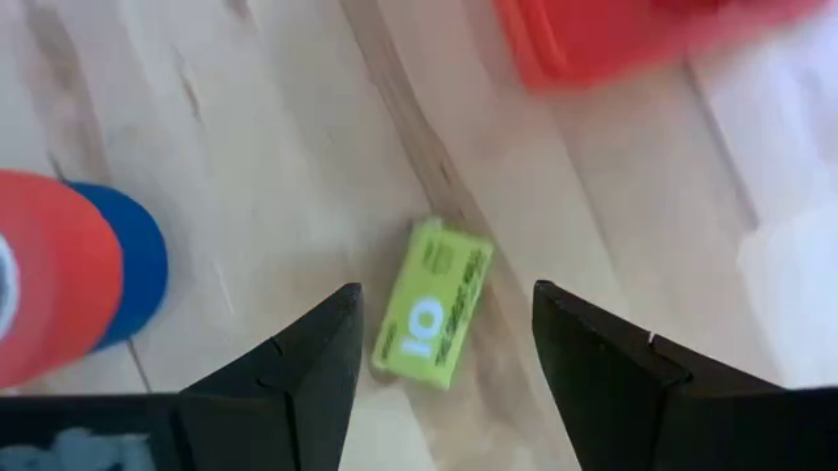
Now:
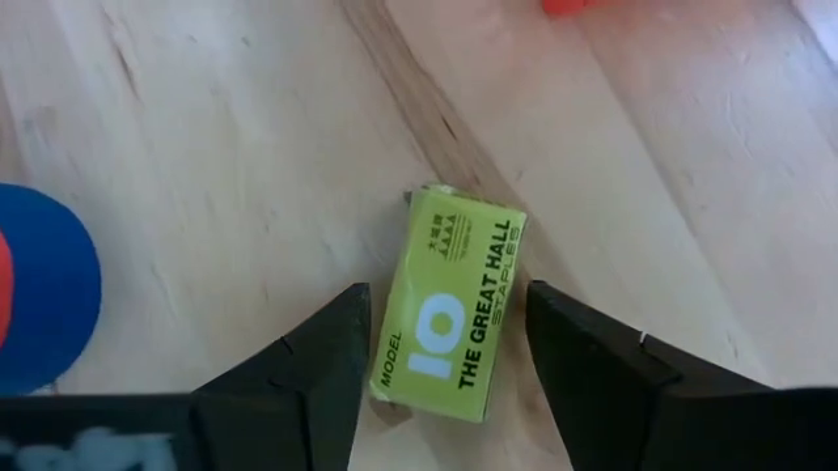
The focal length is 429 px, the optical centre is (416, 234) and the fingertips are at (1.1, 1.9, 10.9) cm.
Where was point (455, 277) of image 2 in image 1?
[438, 287]
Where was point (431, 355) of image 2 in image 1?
[417, 340]
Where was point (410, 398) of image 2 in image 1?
[400, 369]
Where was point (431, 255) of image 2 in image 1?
[423, 271]
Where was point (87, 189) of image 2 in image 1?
[157, 190]
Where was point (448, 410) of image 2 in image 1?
[427, 379]
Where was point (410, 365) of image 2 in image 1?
[402, 346]
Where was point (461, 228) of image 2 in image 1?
[446, 252]
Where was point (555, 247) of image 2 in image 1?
[513, 270]
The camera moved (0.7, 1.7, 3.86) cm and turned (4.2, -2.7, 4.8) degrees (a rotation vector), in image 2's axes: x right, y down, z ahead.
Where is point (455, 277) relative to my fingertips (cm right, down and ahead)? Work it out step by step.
Match in image 1: (438, 287)
Lens distortion: small
Corrected for the turn = (438, 287) rotated by (-4.2, 2.7, -4.8) degrees = (464, 317)
Shift in y = 317 - 277 = 40 px
Pixels from centre = 317 - 234 = 83 px
Depth = (focal length * move down - pixels from centre * move ahead) / shift = (429 * 1.7 - 83 * 3.86) / 40 = (729.3 - 320.38) / 40 = 408.92 / 40 = 10.2 cm
Right of the camera = (x - centre x) * depth / focal length = (455 - 416) * 10.2 / 429 = 0.9 cm
Down from the camera = (y - centre y) * depth / focal length = (277 - 234) * 10.2 / 429 = 1.0 cm
Offset = (right, down, depth) - fingertips = (0.9, 1.0, 10.2) - (1.1, 1.9, 10.9) = (-0.2, -0.9, -0.7) cm
Would closing now pinch that exact spot? maybe
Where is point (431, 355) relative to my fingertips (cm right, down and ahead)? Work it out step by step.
Match in image 1: (417, 340)
Lens distortion: small
Corrected for the turn = (417, 340) rotated by (-4.2, 2.7, -4.8) degrees = (448, 373)
Shift in y = 373 - 355 = 18 px
Pixels from centre = 373 - 234 = 139 px
Depth = (focal length * move down - pixels from centre * move ahead) / shift = (429 * 1.7 - 139 * 3.86) / 18 = (729.3 - 536.54) / 18 = 192.76 / 18 = 10.7 cm
Right of the camera = (x - centre x) * depth / focal length = (431 - 416) * 10.7 / 429 = 0.4 cm
Down from the camera = (y - centre y) * depth / focal length = (355 - 234) * 10.7 / 429 = 3.0 cm
Offset = (right, down, depth) - fingertips = (0.4, 3.0, 10.7) - (1.1, 1.9, 10.9) = (-0.7, 1.1, -0.2) cm
Would closing now pinch that exact spot? maybe
